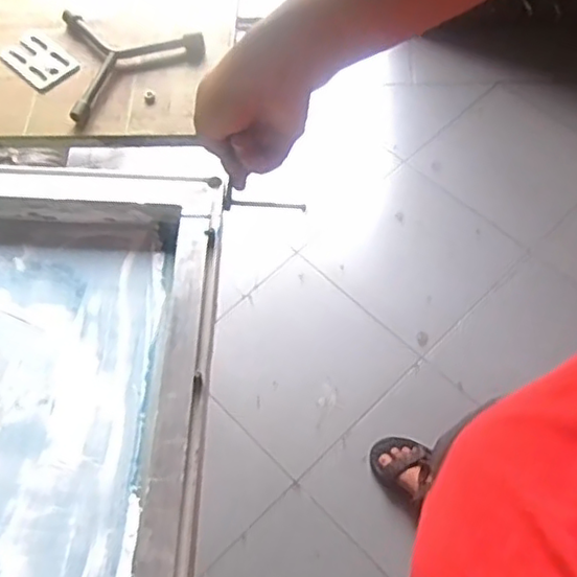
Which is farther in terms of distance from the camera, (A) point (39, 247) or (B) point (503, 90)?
(B) point (503, 90)

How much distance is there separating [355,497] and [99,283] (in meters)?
0.97

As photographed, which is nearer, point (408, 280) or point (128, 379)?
point (128, 379)

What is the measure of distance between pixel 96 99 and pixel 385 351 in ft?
3.33

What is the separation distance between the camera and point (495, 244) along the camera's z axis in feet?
5.39

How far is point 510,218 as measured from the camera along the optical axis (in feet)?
5.42

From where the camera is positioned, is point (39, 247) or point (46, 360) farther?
point (39, 247)

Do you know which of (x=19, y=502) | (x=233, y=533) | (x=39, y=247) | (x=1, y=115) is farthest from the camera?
(x=233, y=533)

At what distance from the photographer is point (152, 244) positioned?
58.1 centimetres

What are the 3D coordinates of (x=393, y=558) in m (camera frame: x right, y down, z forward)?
(0.206, 0.531, 1.311)

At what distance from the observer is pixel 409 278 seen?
5.285 feet

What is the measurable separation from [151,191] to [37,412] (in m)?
0.21

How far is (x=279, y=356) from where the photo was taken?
59.67 inches

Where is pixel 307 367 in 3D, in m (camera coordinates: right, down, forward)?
(0.043, 0.179, 1.512)

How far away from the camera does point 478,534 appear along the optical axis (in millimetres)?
329

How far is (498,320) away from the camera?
4.951 feet

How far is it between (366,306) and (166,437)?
114.6 cm

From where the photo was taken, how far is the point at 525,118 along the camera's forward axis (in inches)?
67.07

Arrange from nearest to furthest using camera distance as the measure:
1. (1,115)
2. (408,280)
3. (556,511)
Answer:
(556,511)
(1,115)
(408,280)

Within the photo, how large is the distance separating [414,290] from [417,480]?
472 millimetres

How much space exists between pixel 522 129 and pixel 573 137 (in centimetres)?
12.6

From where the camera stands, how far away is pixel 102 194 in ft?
1.89

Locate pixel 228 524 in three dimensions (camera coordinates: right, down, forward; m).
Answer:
(-0.121, 0.473, 1.329)
